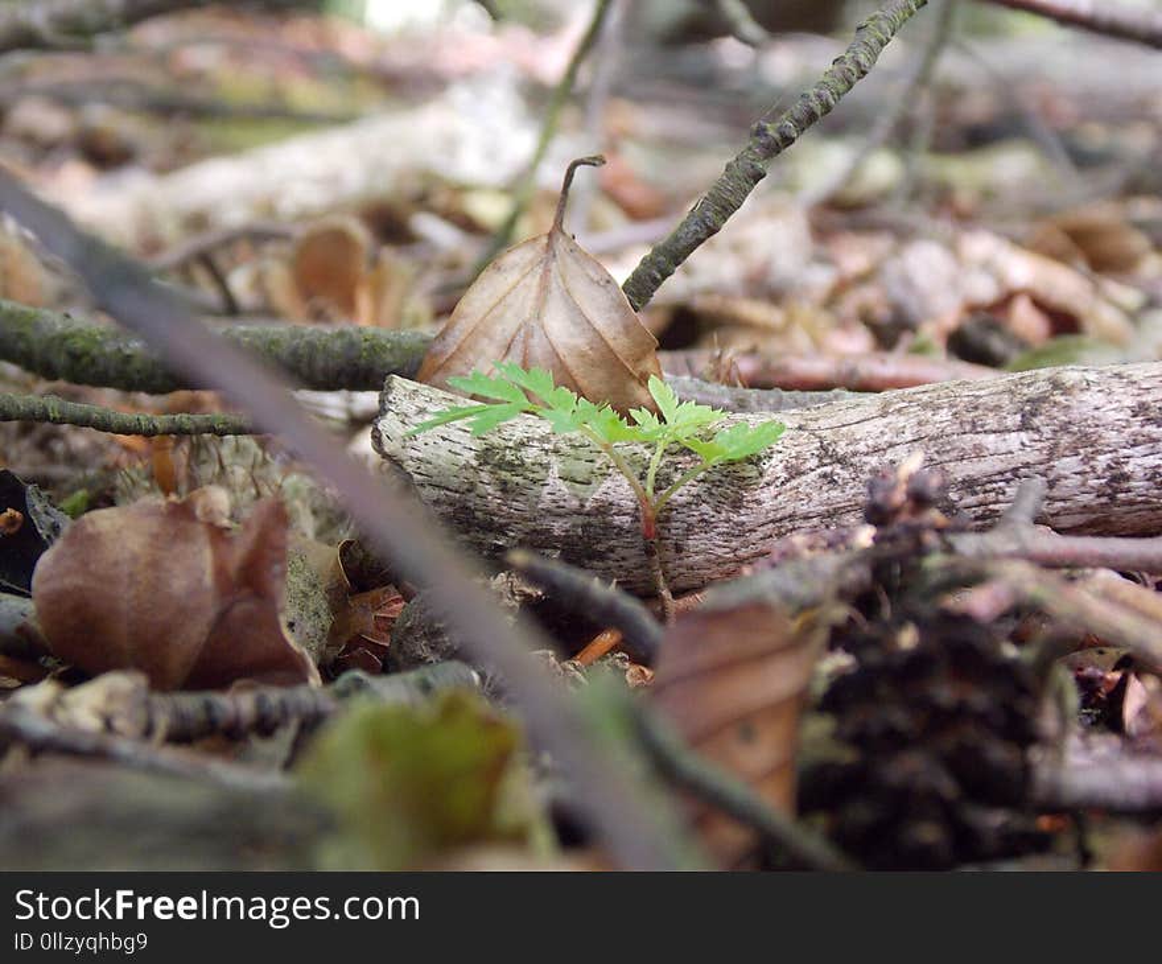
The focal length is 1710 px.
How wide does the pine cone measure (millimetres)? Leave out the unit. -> 30
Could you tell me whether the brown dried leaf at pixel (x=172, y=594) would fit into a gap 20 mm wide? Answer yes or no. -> no
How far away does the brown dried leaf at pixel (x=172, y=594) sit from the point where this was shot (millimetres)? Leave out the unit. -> 255
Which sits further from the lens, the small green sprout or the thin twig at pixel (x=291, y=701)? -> small green sprout
